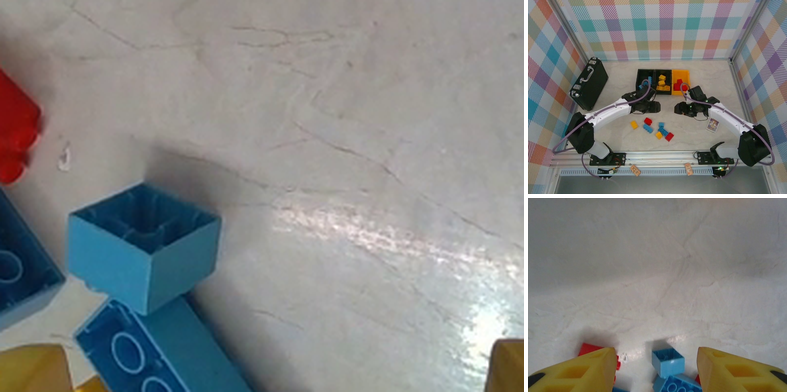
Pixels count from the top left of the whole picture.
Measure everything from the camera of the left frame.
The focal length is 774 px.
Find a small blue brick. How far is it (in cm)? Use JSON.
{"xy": [146, 246], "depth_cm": 21.2}
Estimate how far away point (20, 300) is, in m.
0.261
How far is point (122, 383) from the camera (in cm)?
23.7
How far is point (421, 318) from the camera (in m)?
0.199
